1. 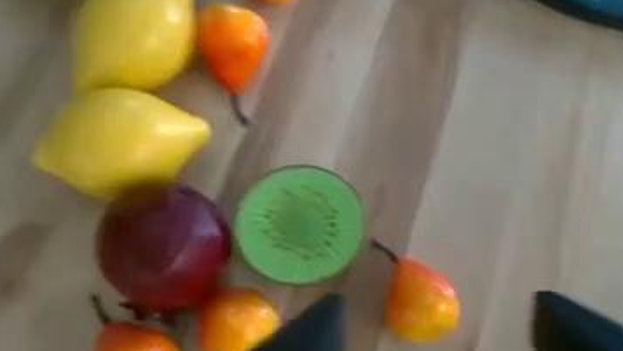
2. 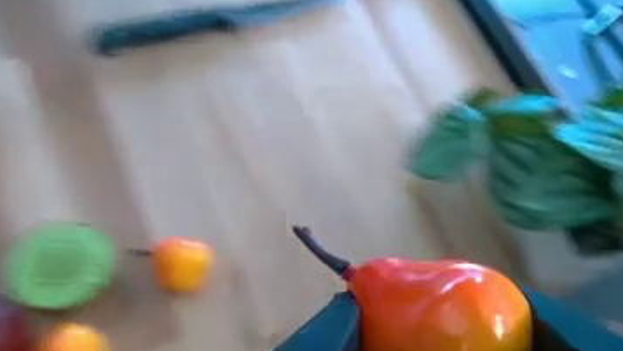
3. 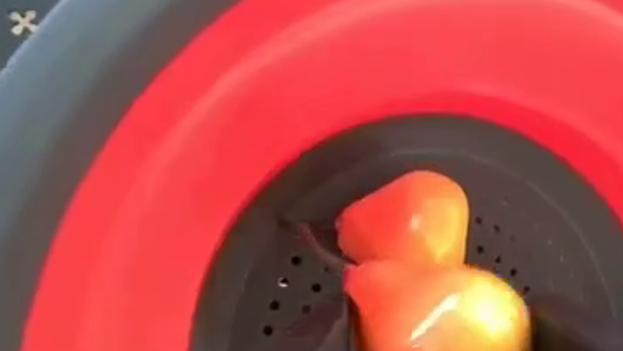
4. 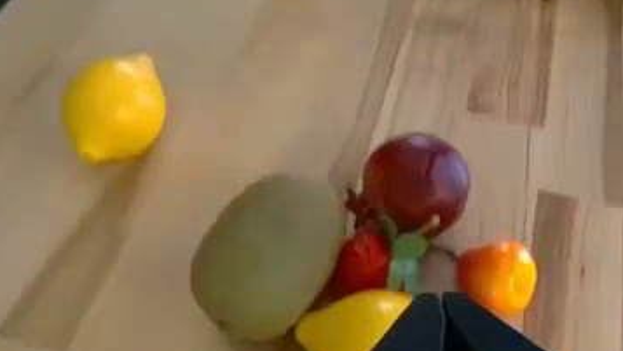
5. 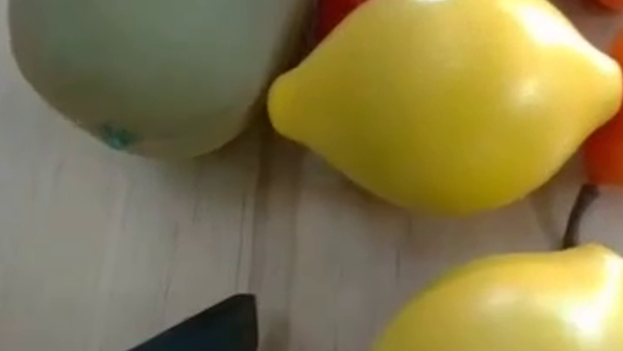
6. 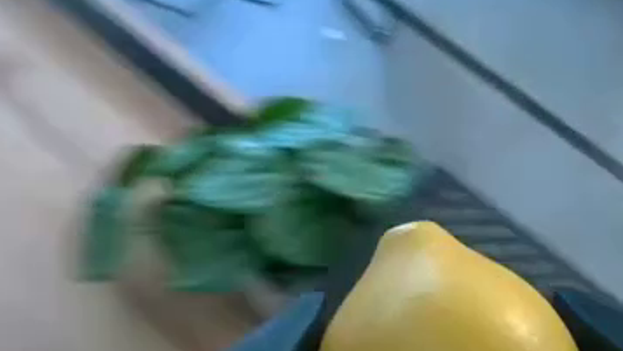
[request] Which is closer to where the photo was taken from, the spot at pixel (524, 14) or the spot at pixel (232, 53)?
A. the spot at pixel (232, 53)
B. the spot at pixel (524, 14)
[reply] A
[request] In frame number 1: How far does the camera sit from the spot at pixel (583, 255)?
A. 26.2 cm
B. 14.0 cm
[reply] A
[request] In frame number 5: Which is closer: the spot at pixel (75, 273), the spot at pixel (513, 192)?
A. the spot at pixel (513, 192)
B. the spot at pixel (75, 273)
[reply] A
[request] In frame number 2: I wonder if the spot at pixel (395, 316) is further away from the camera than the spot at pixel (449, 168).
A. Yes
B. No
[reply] B
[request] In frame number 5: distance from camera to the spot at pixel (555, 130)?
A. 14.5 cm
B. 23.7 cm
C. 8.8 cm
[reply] C
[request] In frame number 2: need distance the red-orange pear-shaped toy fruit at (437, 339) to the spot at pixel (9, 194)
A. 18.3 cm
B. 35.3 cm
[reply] B
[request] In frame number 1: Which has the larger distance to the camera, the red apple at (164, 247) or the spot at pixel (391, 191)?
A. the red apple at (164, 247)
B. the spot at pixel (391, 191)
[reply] B
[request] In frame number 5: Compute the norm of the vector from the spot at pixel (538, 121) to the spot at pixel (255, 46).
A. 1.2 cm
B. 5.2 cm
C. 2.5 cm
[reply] B
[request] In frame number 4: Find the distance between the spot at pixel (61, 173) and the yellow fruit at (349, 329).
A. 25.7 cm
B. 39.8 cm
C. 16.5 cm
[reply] C
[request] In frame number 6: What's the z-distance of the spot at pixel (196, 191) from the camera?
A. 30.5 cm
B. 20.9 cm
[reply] A
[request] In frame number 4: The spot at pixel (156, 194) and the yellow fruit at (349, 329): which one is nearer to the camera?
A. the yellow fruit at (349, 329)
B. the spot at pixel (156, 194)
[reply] A
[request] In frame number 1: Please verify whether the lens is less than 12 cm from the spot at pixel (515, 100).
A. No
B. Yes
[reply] A
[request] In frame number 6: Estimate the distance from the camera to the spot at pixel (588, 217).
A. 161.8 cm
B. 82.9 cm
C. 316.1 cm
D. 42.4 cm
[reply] A
